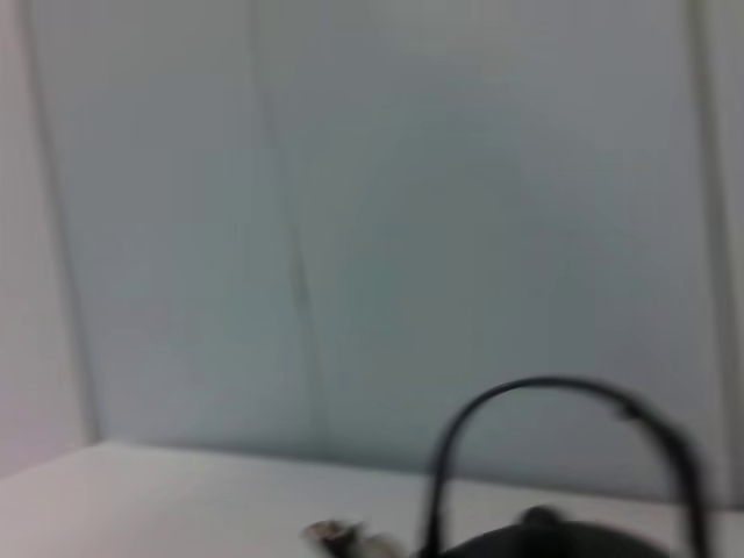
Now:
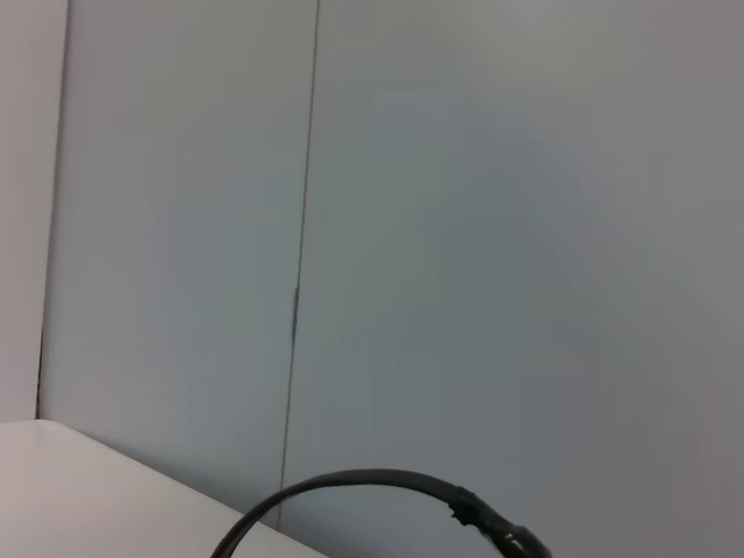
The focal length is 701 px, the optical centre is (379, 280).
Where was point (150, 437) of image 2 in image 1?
[197, 425]
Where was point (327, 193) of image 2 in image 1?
[289, 173]
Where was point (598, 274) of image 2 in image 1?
[521, 176]
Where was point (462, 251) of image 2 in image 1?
[412, 189]
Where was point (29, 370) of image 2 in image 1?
[73, 401]
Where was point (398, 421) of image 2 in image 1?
[399, 343]
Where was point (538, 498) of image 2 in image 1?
[524, 366]
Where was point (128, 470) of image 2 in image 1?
[187, 455]
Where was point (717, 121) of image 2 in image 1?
[577, 29]
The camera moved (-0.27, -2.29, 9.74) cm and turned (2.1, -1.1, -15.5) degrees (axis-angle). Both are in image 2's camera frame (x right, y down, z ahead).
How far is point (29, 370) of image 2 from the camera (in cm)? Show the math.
Match in image 1: (73, 401)
Lens distortion: small
Without the rotation = (73, 401) rotated by (-2.1, 1.1, 15.5) degrees = (63, 342)
Disparity in x = 63 - 29 = 34 px
Pixels from centre = 63 - 379 = -316 px
Depth = (focal length * move right - pixels from centre * move ahead) / disparity = (701 * (-0.27) - (-316) * 9.74) / 34 = (-189.27 - (-3077.84)) / 34 = 2888.57 / 34 = 85.0 cm
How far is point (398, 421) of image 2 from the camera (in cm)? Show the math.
Match in image 1: (399, 343)
Lens distortion: small
Without the rotation = (399, 343) rotated by (-2.1, 1.1, 15.5) degrees = (391, 374)
Disparity in y = 374 - 421 = -47 px
Pixels from centre = 374 - 280 = 94 px
Depth = (focal length * move down - pixels from centre * move ahead) / disparity = (701 * (-2.29) - 94 * 9.74) / (-47) = (-1605.29 - 915.56) / (-47) = -2520.85 / (-47) = 53.6 cm
